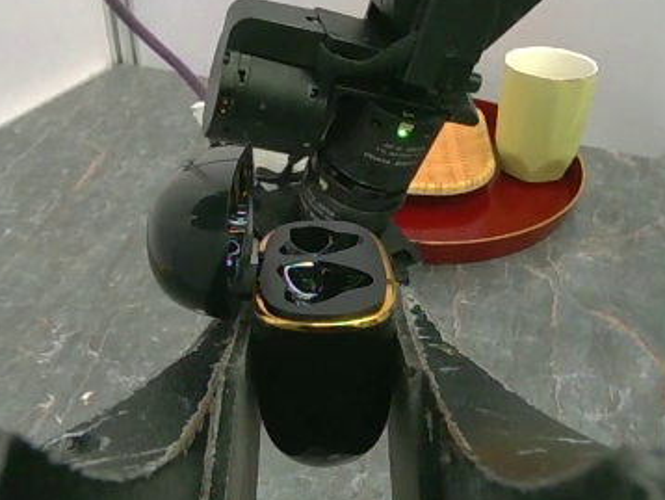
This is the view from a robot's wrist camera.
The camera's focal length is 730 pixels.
**I'm wondering how far point (x=205, y=439) is from point (x=253, y=88). [metres] Round it. Tell me briefly.**
Point (x=253, y=88) and point (x=205, y=439) sit about 0.28 m from each other.

**Give me the depth of point (x=262, y=352). [metres] Round it. Tell me briefly.**
Point (x=262, y=352) appears at a camera distance of 0.12 m.

**Which one is deeper in the image, point (x=253, y=88) or point (x=179, y=12)? Use a full sentence.**
Of point (x=179, y=12) and point (x=253, y=88), the one farther from the camera is point (x=179, y=12).

**From this vantage point, how far off is point (x=112, y=142) in metres? Round it. Tell me briefly.**
Along the camera's viewing axis, point (x=112, y=142) is 0.77 m out.

**In this picture, how far from the camera is point (x=491, y=370) in metres? Round it. Tell me briefly.**
By my estimate, point (x=491, y=370) is 0.50 m from the camera.

**Which sits closer to the camera, point (x=205, y=439) or point (x=143, y=294), in this frame? Use a full sentence.**
Between point (x=205, y=439) and point (x=143, y=294), the lens is nearest to point (x=205, y=439).

**What is the direct line distance between point (x=143, y=294) and point (x=179, y=12) in metres? Round it. Tell me briefly.**
As the crow flies, point (x=143, y=294) to point (x=179, y=12) is 0.51 m.

